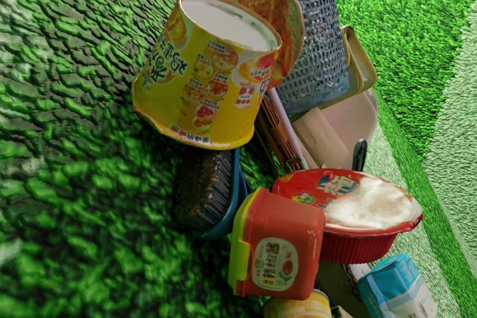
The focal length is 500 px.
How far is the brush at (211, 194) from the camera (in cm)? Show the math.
Opposite edges: (208, 150), (208, 240)
Actual span across the view ≈ 9.2 cm
Apparent span = 240 - 150 = 90 px
Distance = focal length * actual span / apparent span = 500 * 9.2 / 90 = 51.1 cm
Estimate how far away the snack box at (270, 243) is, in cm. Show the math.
Opposite edges: (268, 189), (268, 296)
Actual span across the view ≈ 10.2 cm
Apparent span = 296 - 189 = 107 px
Distance = focal length * actual span / apparent span = 500 * 10.2 / 107 = 47.7 cm
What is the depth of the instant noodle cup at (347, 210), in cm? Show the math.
Opposite edges: (272, 192), (410, 193)
Actual span across the view ≈ 18.1 cm
Apparent span = sqrt((410 - 272)^2 + (193 - 192)^2) = 138 px
Distance = focal length * actual span / apparent span = 500 * 18.1 / 138 = 65.6 cm
